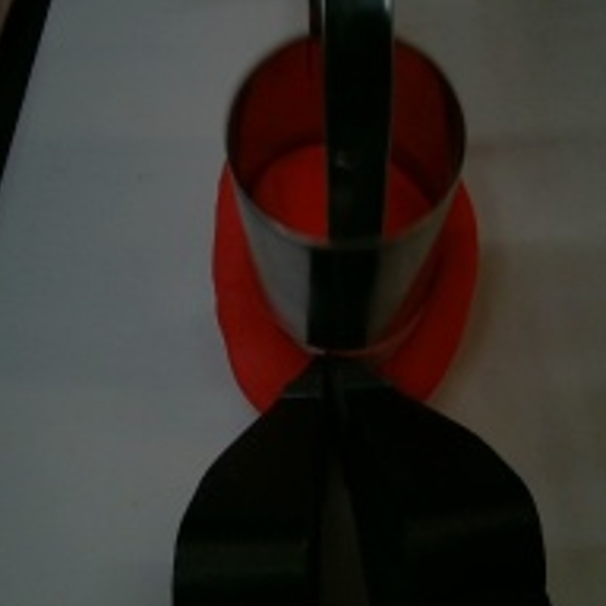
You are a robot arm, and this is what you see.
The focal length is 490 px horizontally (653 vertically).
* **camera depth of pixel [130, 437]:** 15 centimeters.
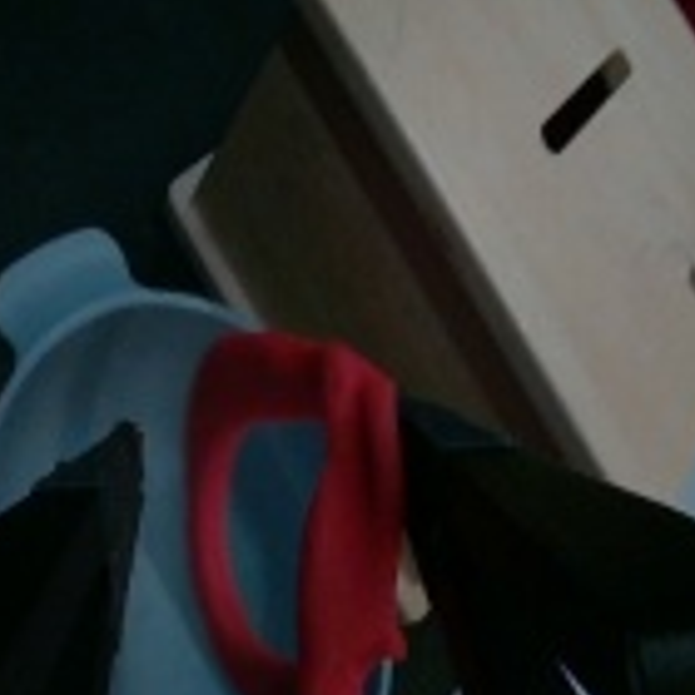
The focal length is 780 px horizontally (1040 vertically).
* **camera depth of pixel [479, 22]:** 23 centimeters.
